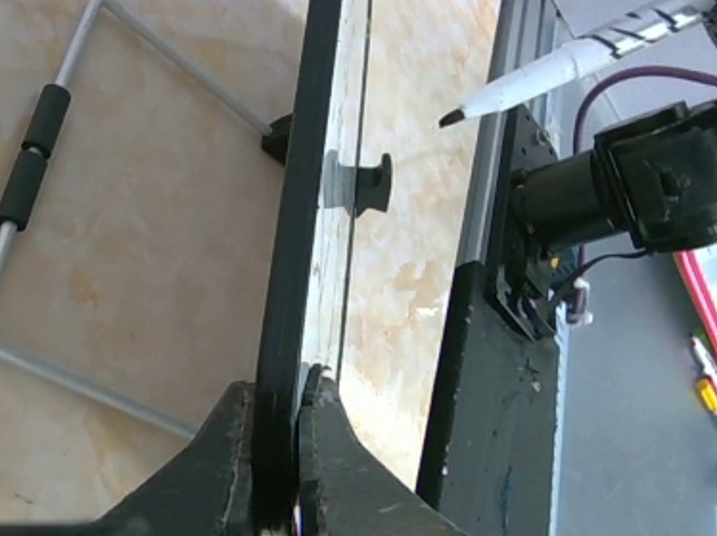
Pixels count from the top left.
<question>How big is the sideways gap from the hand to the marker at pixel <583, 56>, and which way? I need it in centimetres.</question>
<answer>7.5 right</answer>
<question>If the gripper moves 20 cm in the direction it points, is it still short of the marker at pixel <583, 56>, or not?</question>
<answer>No</answer>
